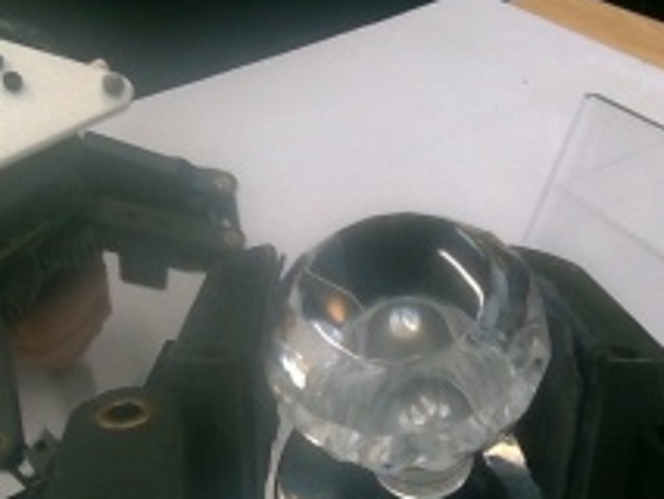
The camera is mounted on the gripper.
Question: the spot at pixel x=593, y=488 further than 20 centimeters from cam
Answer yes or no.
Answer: no

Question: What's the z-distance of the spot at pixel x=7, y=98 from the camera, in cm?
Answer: It's about 16.7 centimeters away.

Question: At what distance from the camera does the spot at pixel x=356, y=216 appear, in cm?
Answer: The spot at pixel x=356, y=216 sits about 38.0 centimeters away.

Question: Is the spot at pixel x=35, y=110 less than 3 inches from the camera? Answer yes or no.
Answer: no

